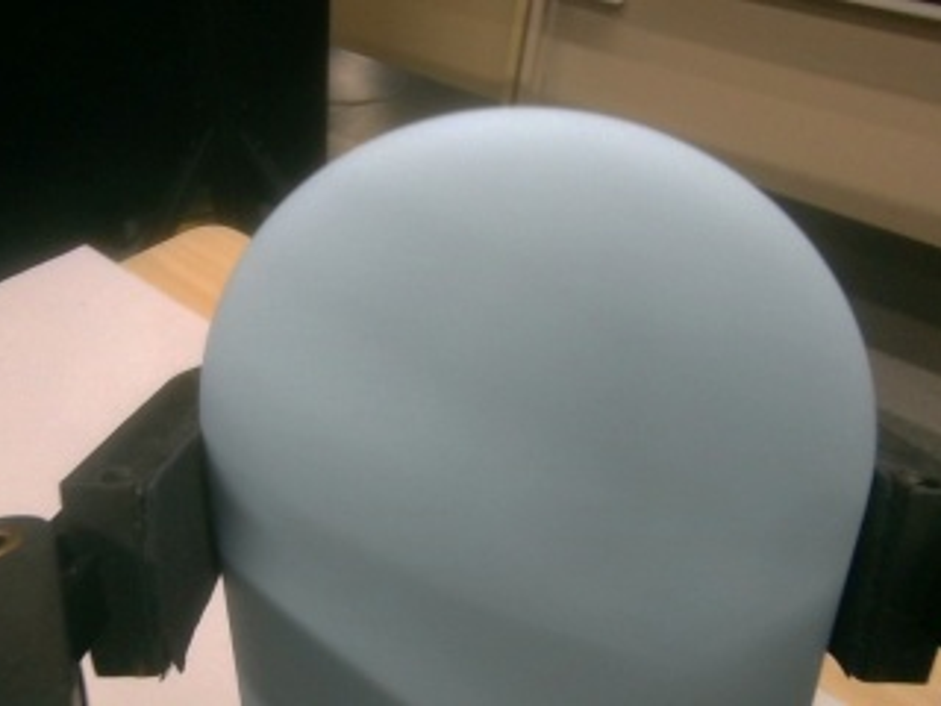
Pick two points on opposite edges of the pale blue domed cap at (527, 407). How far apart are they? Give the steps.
Physical size ≈ 7.5 cm
Edge pixels: (204, 407), (874, 407)
Apparent size = 874 - 204 = 670 px
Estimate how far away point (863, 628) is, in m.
0.071
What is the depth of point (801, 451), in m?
0.065
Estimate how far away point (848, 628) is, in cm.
7.3
